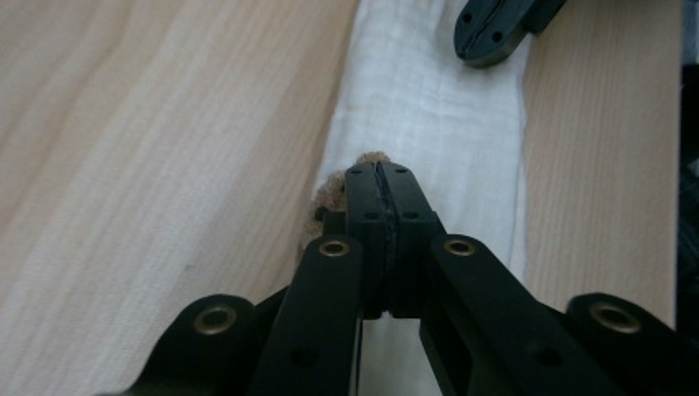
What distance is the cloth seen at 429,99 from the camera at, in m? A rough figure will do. about 0.13 m
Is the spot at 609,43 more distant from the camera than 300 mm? no
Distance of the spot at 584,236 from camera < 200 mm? yes
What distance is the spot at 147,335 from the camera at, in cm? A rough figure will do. about 11 cm
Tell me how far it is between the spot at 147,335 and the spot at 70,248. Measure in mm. about 39 mm
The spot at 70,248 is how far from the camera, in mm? about 114 mm
